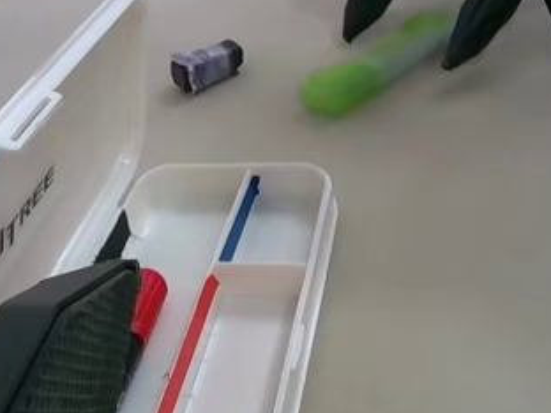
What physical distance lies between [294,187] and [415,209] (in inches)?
2.00

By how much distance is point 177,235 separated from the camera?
0.939 ft

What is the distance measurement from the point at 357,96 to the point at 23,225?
18.6 centimetres

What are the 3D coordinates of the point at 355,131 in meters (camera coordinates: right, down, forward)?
(0.039, -0.036, 0.334)

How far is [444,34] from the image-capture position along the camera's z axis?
380 millimetres

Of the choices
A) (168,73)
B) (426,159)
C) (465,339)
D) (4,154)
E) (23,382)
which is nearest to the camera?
(23,382)

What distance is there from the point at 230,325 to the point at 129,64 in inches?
3.98

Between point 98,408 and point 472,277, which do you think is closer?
point 98,408

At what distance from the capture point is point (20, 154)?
0.620ft

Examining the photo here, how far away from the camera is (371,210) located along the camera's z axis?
287mm

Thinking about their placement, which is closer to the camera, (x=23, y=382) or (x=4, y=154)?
(x=23, y=382)

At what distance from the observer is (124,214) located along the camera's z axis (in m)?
0.283

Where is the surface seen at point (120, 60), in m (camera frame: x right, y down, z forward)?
(-0.053, -0.050, 0.249)

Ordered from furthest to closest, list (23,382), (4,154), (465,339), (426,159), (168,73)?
(168,73) > (426,159) > (465,339) > (4,154) > (23,382)

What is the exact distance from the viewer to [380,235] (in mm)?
274

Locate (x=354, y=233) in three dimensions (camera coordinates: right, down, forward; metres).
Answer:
(0.031, 0.011, 0.277)

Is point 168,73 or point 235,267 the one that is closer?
point 235,267

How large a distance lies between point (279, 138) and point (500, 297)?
0.139 metres

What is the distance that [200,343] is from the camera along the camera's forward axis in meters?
0.235

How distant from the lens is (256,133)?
0.342m

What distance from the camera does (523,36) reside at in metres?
0.386

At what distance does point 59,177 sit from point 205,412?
0.088 metres
